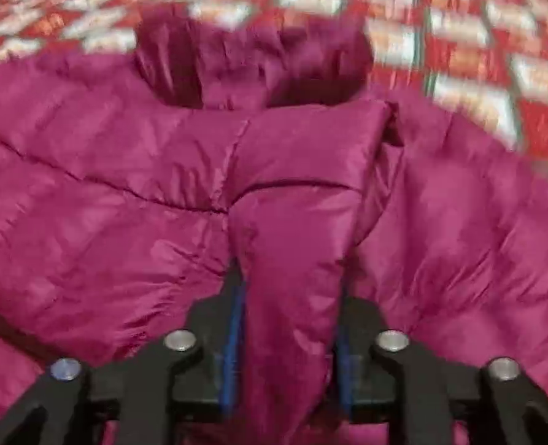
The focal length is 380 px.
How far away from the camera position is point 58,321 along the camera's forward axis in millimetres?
139

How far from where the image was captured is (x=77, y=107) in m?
0.217

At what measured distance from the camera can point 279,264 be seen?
10.7cm

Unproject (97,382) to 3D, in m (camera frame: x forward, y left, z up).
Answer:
(0.072, 0.038, -0.036)

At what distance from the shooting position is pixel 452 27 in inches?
13.78

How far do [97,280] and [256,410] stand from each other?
8.8 centimetres

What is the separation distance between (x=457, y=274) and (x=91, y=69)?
0.885ft

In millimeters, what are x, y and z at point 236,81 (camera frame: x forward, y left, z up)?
(219, 23, 86)

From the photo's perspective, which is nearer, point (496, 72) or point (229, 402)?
point (229, 402)

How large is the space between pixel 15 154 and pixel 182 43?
0.135 metres

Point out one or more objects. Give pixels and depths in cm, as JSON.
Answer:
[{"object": "jacket", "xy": [297, 221], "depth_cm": 11.2}, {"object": "red patchwork bedspread", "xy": [505, 62], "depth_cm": 30.7}]

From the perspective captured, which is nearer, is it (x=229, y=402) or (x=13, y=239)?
(x=229, y=402)

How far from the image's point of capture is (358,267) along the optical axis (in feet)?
0.499

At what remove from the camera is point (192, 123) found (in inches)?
7.75

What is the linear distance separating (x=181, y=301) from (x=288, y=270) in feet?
0.178

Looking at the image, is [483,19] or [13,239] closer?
[13,239]

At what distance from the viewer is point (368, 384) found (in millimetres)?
73

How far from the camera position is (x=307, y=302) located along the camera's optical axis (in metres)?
0.097
